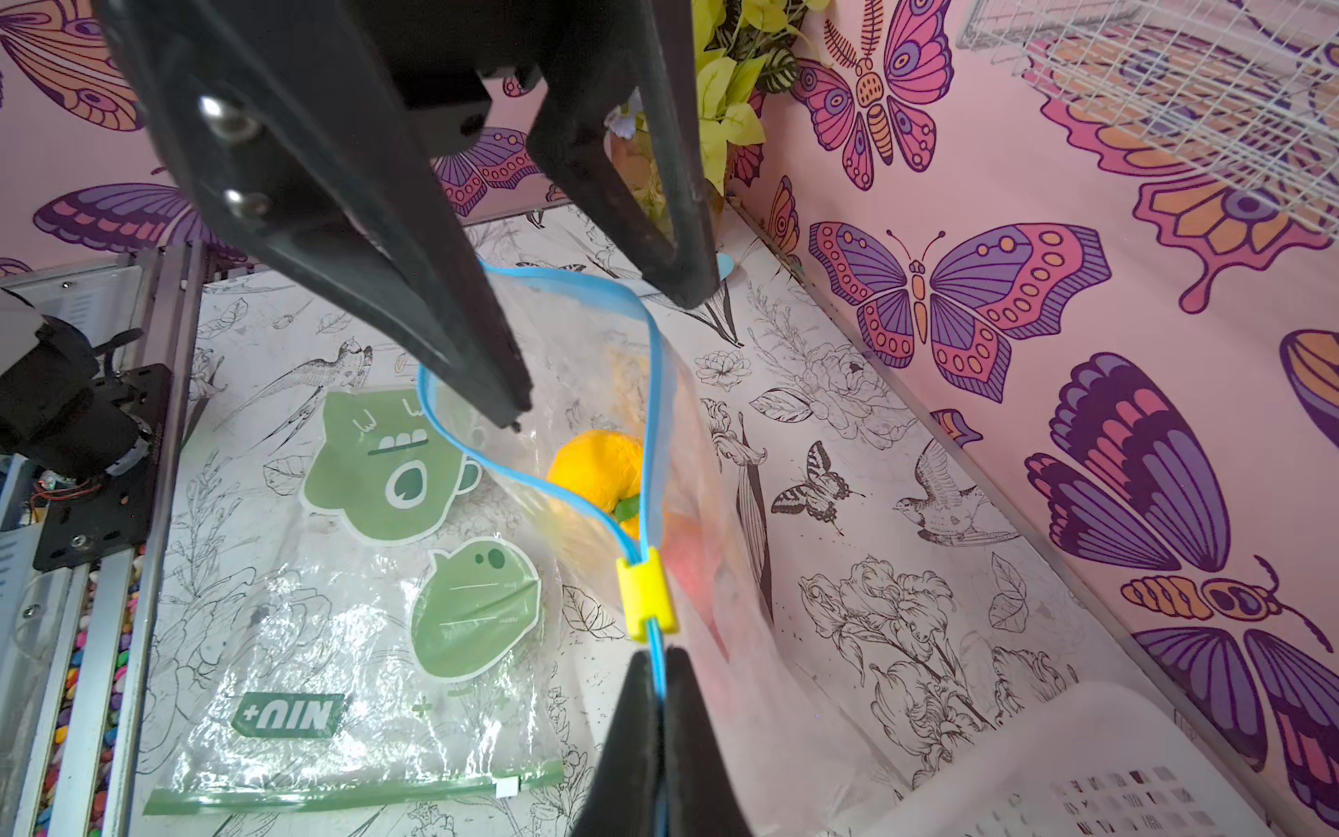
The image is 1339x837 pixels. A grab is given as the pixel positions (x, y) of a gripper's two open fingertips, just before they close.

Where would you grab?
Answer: [[529, 744], [533, 812]]

